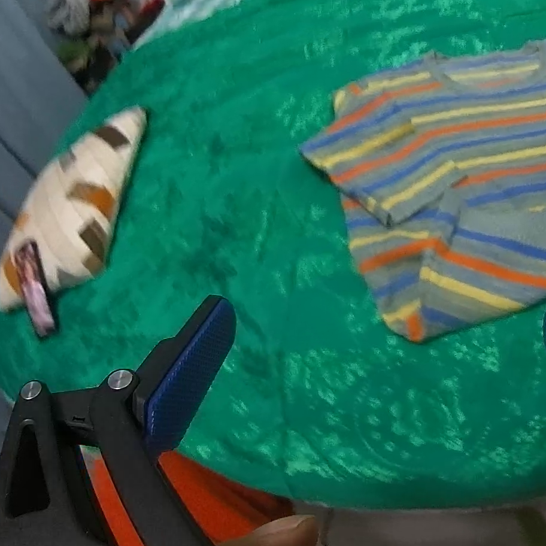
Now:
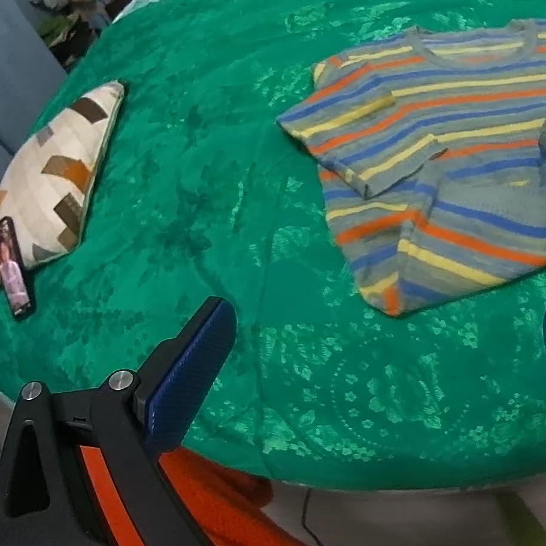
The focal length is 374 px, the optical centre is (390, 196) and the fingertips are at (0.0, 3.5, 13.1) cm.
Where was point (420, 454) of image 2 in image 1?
[441, 475]
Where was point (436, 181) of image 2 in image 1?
[456, 208]
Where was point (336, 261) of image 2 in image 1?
[359, 288]
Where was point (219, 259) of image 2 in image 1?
[243, 286]
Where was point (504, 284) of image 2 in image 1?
[524, 309]
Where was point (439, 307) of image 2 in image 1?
[460, 332]
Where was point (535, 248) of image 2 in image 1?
out of view
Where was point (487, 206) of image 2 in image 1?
[506, 233]
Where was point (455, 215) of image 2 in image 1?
[476, 242]
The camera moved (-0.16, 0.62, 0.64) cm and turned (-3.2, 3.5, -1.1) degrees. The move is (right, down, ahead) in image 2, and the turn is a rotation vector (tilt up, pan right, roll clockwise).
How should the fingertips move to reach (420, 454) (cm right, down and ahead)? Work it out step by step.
Match in image 1: (441, 475)
Lens distortion: too large to triangulate
Depth by eye: about 22.0 cm
Right of the camera: about 2.2 cm
Down from the camera: about 18.5 cm
Offset = (right, down, depth) - fingertips = (2.2, 18.5, 22.0) - (0.0, 3.5, 13.1) = (2.2, 15.0, 8.9) cm
Between the fingers? no
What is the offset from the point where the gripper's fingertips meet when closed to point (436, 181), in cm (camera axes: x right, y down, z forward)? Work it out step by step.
Match in image 1: (456, 208)
Lens distortion: small
Corrected for the turn = (456, 208) rotated by (3.2, -3.5, 1.1) degrees = (433, 188)
Shift in y = 188 - 181 = 7 px, too small to triangulate
Depth by eye: about 32.1 cm
Right of the camera = (x - centre x) * depth / focal length = (436 - 390) * 32.1 / 374 = 3.9 cm
Down from the camera = (y - centre y) * depth / focal length = (181 - 196) * 32.1 / 374 = -1.3 cm
Offset = (right, down, depth) - fingertips = (3.9, -1.3, 32.1) - (0.0, 3.5, 13.1) = (3.9, -4.8, 19.0) cm
Between the fingers? no
